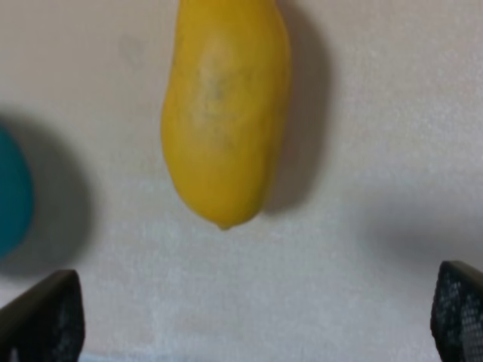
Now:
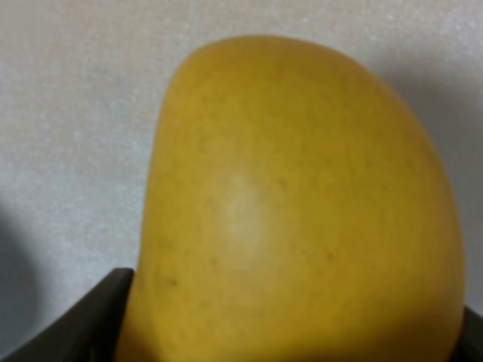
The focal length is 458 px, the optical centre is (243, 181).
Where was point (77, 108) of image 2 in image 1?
[116, 70]
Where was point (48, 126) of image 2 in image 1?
[99, 84]
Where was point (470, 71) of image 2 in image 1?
[346, 19]
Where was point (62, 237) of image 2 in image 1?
[108, 163]
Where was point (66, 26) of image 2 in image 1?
[108, 20]
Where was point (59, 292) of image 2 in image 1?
[107, 207]
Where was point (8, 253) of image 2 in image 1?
[74, 179]
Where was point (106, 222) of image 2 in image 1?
[136, 148]
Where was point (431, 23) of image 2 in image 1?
out of view
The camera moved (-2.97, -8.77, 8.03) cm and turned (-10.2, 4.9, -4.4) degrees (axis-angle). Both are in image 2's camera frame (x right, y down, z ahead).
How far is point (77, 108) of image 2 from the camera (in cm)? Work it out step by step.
Match in image 1: (116, 70)
Lens distortion: small
Corrected for the turn = (116, 70) rotated by (10.2, -4.9, 4.4) degrees = (76, -38)
Disparity in y = -38 − 108 = -146 px
Pixels from centre = -38 − 181 = -219 px
Depth = (focal length × move down − pixels from centre × move ahead) / disparity = (458 × (-8.77) − (-219) × 8.03) / (-146) = (-4016.66 − (-1758.57)) / (-146) = -2258.09 / (-146) = 15.5 cm
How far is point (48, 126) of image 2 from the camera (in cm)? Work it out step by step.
Match in image 1: (99, 84)
Lens distortion: small
Corrected for the turn = (99, 84) rotated by (10.2, -4.9, 4.4) degrees = (56, -24)
Disparity in y = -24 − 126 = -150 px
Pixels from centre = -24 − 181 = -205 px
Depth = (focal length × move down − pixels from centre × move ahead) / disparity = (458 × (-8.77) − (-205) × 8.03) / (-150) = (-4016.66 − (-1646.15)) / (-150) = -2370.51 / (-150) = 15.8 cm
